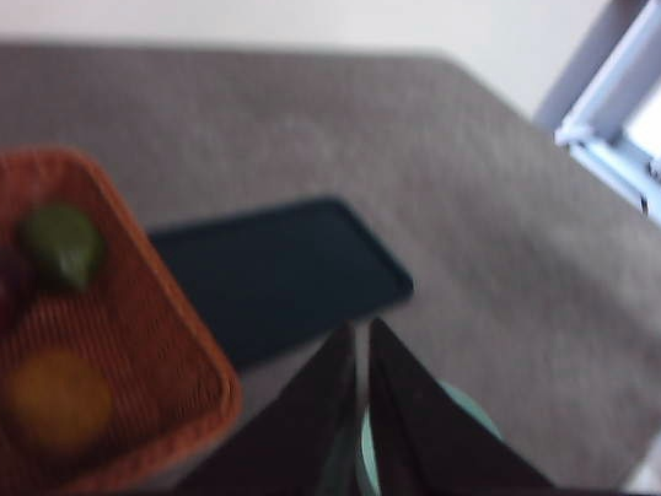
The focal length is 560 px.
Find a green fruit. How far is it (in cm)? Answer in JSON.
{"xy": [60, 238], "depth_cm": 41.0}
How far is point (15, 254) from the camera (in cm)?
37.9
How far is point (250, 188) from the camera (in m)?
0.633
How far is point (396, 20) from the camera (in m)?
1.076
